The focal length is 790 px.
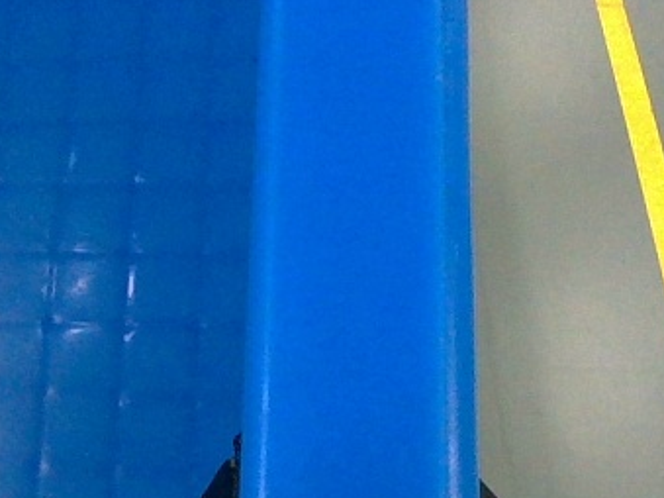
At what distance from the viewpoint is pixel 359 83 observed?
71mm

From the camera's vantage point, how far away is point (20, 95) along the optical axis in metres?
0.24

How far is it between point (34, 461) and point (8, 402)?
1.9 centimetres

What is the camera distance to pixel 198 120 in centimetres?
24.3

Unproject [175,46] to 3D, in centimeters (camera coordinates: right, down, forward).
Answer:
(-5.0, -6.4, 24.8)

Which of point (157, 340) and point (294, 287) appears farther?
point (157, 340)

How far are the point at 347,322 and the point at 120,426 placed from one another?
168mm

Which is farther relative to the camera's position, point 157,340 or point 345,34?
point 157,340

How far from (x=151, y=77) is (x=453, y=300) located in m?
0.20

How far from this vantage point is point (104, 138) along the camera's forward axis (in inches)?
9.45

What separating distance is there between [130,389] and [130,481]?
2.6cm

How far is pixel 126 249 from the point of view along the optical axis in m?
0.23

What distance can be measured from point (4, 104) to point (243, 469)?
212mm

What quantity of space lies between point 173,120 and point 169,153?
1.1 cm

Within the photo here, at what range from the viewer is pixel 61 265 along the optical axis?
22.9cm

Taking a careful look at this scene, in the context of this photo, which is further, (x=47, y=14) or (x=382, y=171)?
(x=47, y=14)

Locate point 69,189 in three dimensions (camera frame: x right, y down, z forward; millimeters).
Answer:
(-81, -18, 236)

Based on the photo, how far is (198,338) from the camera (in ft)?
0.74

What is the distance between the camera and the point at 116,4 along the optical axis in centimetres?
25.0

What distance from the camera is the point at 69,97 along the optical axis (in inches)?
9.55

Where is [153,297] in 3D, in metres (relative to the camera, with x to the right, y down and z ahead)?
(-0.053, 0.014, 0.228)
